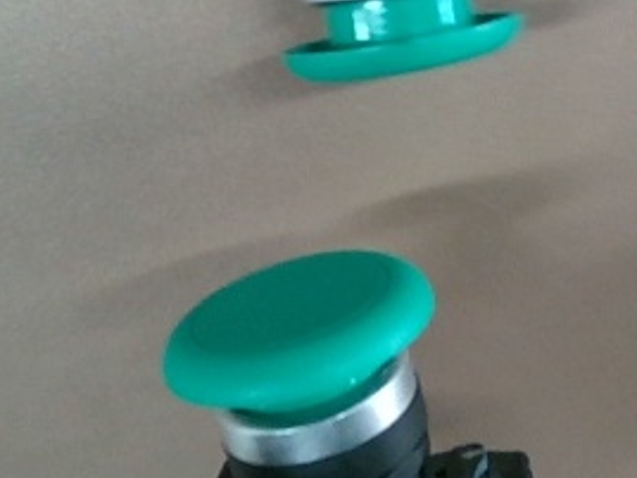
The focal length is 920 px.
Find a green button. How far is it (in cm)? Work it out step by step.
Pixel: (293, 336)
Opposite edges: (170, 343), (426, 324)
Span in pixels = √((426 - 170)² + (343 - 324)²) = 257 px
Real span ≈ 3.6 cm
Depth = focal length · real span / span in pixels = 920 · 3.6 / 257 = 12.9 cm
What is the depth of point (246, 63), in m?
0.166
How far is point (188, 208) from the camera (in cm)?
17.3
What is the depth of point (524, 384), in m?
0.188
